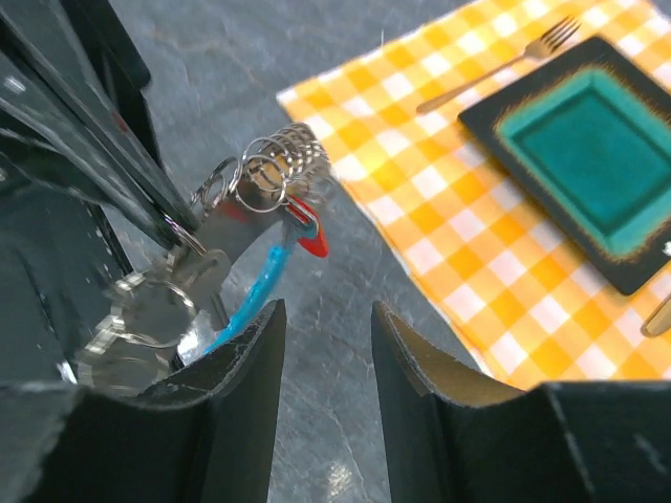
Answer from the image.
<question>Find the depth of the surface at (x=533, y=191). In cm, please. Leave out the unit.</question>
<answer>35.5</answer>
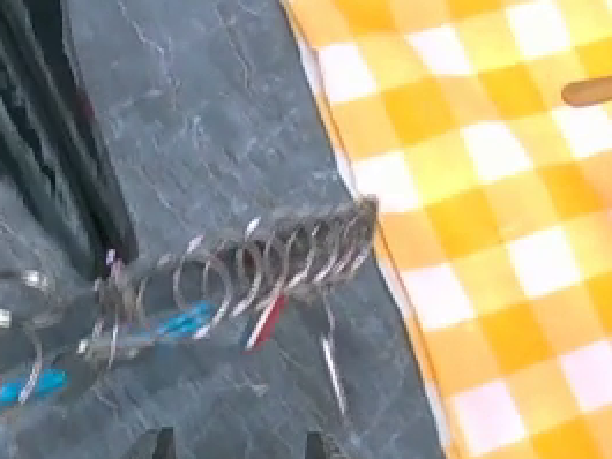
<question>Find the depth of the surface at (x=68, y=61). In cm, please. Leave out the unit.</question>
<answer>16.4</answer>
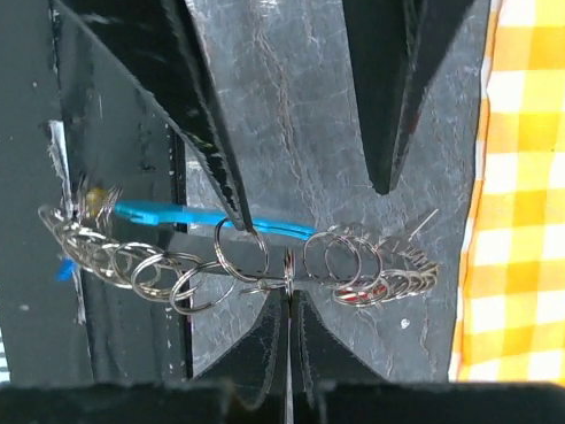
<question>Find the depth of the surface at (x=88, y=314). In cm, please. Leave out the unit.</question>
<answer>29.1</answer>
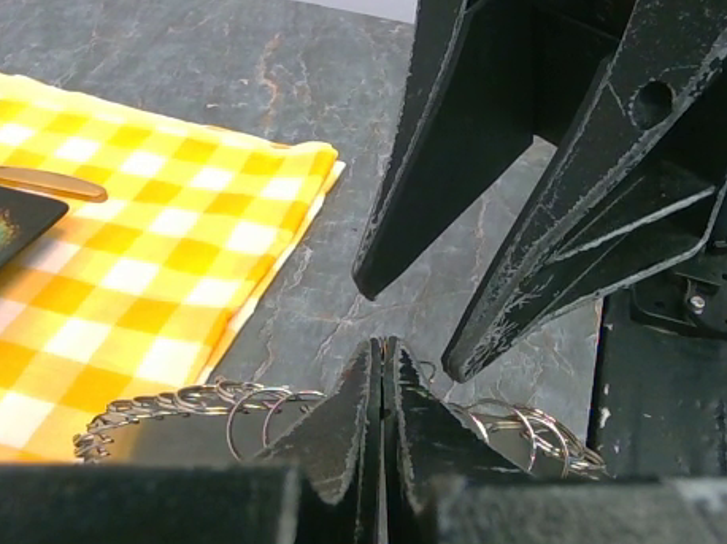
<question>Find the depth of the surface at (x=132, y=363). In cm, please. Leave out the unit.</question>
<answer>31.6</answer>
